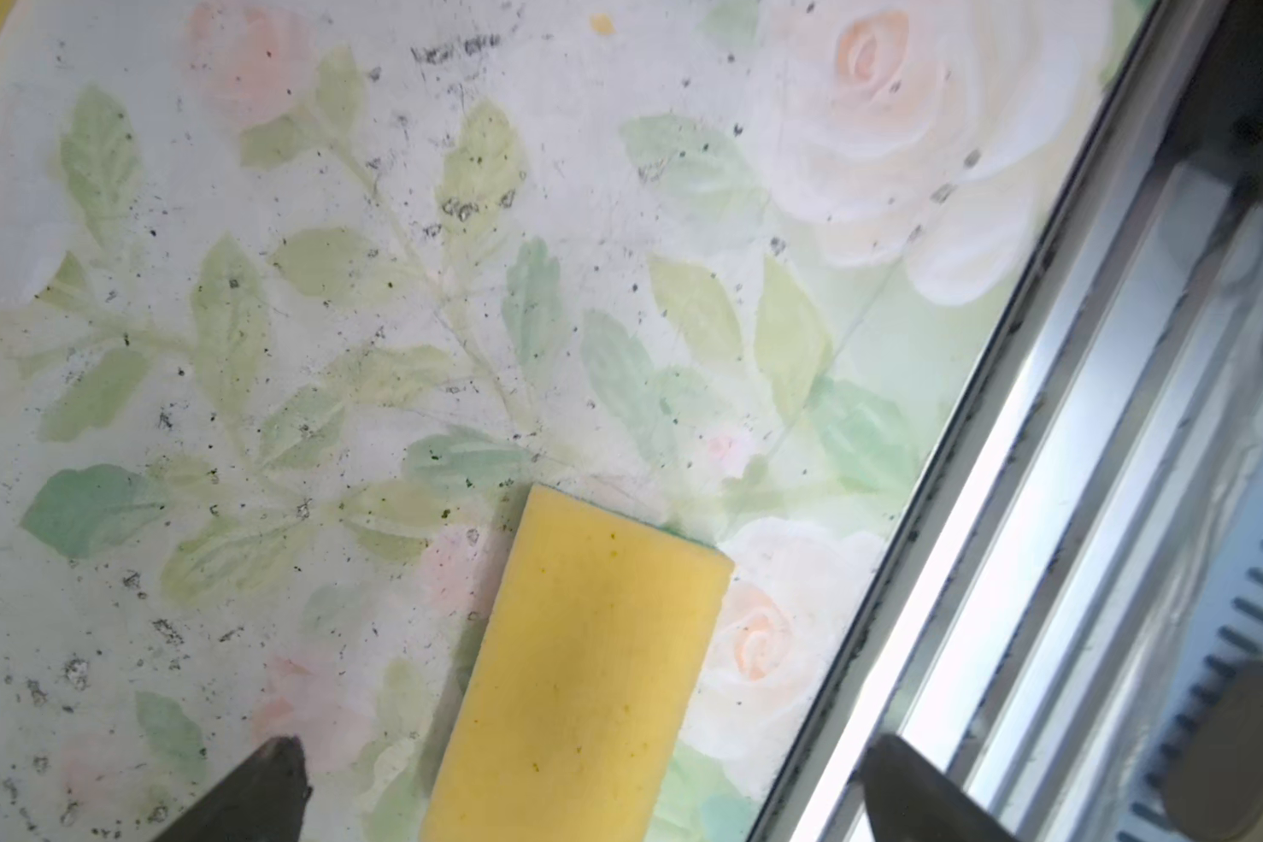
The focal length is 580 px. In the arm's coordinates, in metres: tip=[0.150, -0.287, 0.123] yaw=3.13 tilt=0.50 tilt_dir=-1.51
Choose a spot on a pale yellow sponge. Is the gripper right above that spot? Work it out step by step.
Pale yellow sponge: at (610, 590)
Spot straight below the gripper: (592, 623)
Error right in the image ≈ 0.006 m
Error up in the image ≈ 0.010 m
Image right, in the arm's axes = (cos(yaw), sin(yaw)) = (cos(3.13), sin(3.13)) = (-1.000, 0.012)
Image up, in the arm's axes = (-sin(yaw), cos(yaw)) = (-0.012, -1.000)
Move = error right * image right + error up * image up = 0.006 * (-1.000, 0.012) + 0.010 * (-0.012, -1.000) = (-0.006, -0.010) m
Goal = tip + move = (0.150, -0.287) + (-0.006, -0.010) = (0.144, -0.297) m
Length of the move = sqrt((-0.006)^2 + (-0.010)^2) = 0.012 m
Lined up (within 0.02 m)? 0.012 < 0.02, so yes
